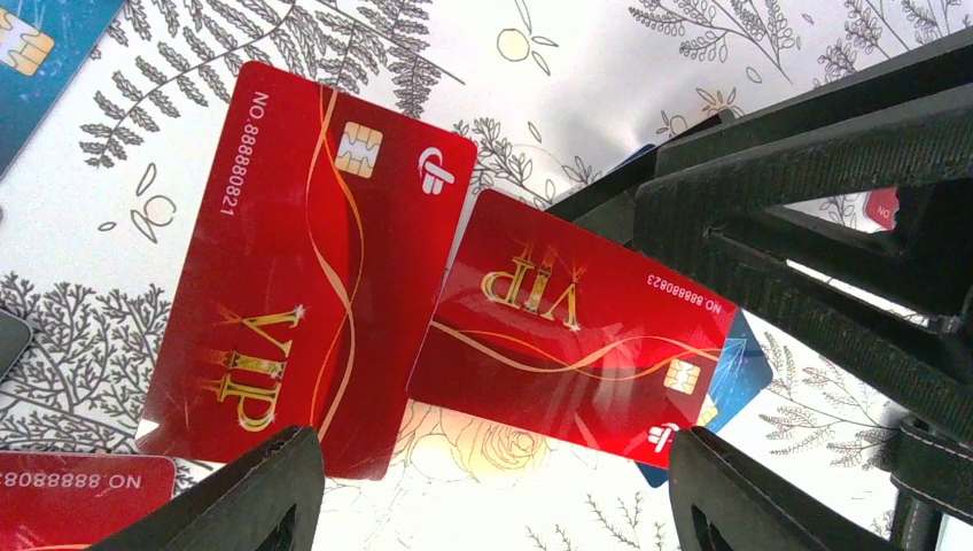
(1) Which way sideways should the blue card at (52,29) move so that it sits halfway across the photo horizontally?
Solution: Right
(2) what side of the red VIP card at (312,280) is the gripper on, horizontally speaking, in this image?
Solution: Right
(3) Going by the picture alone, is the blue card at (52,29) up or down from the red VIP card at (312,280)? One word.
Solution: Up
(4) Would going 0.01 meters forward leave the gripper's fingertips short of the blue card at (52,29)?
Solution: Yes
